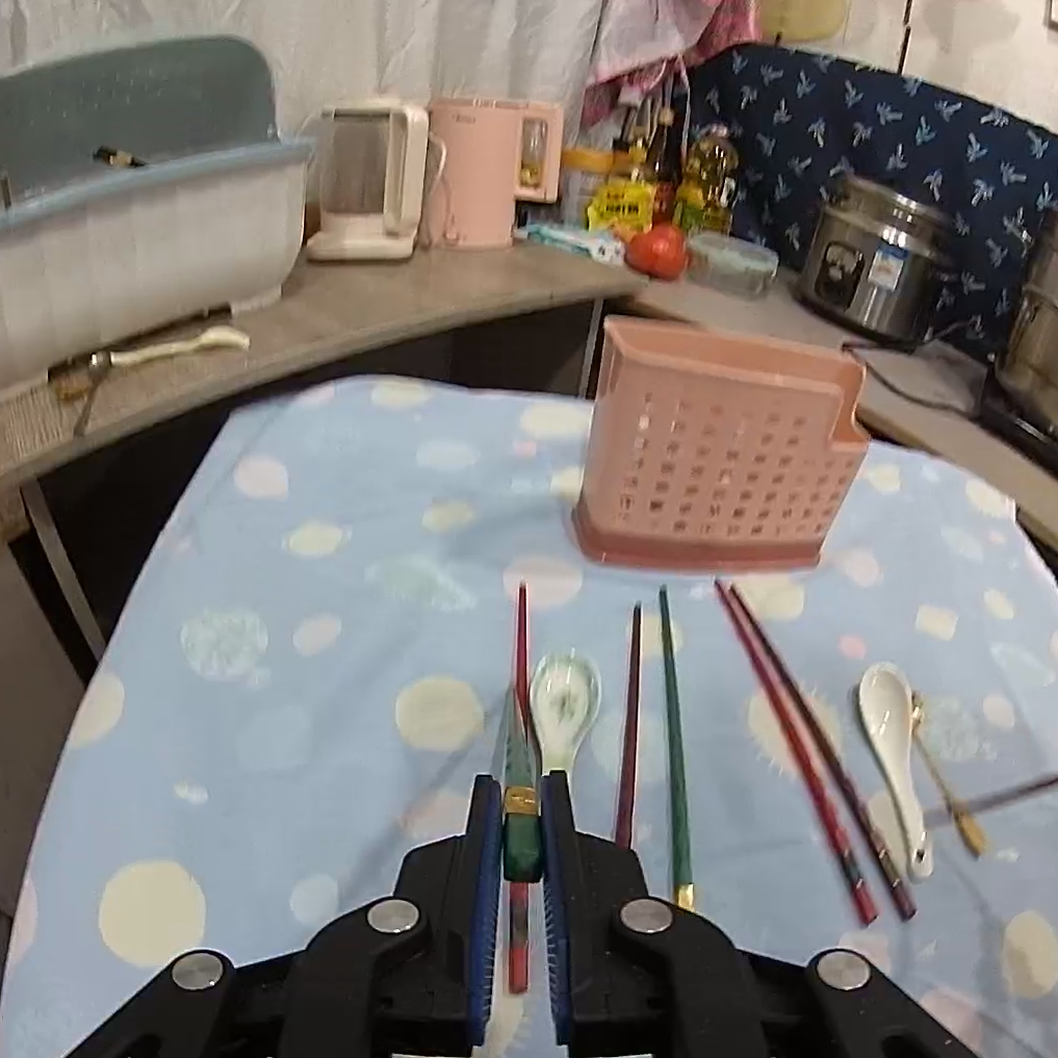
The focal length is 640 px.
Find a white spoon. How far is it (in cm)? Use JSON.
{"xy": [562, 679], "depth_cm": 34.6}
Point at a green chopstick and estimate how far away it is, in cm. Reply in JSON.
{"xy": [672, 689], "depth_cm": 35.3}
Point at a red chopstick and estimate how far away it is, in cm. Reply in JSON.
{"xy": [770, 689], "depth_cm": 36.0}
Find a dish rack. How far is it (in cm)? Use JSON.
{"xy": [724, 445], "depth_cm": 35.5}
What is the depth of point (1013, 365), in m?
0.66
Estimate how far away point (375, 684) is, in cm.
33.7
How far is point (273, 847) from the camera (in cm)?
26.6
